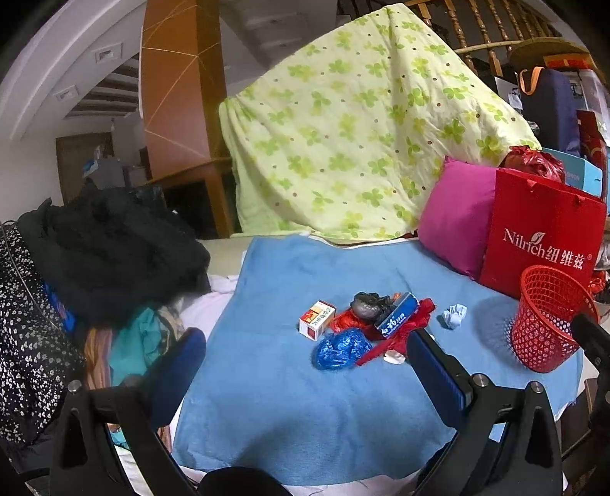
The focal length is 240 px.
closer: the dark grey wad at column 369, row 304 or the blue blanket at column 290, row 402 = blue blanket
depth to the blue carton at column 396, row 315 (cm) = 39
the pale blue paper ball at column 454, row 315 camera distance (cm) = 42
dist the pale blue paper ball at column 454, row 315 to the crumpled blue plastic bag at column 340, row 350 (cm) = 26
deeper of the crumpled blue plastic bag at column 340, row 350 and the point at column 372, row 95 = point at column 372, row 95
farther from lens, the point at column 420, row 336 or the point at column 493, row 264 = point at column 493, row 264
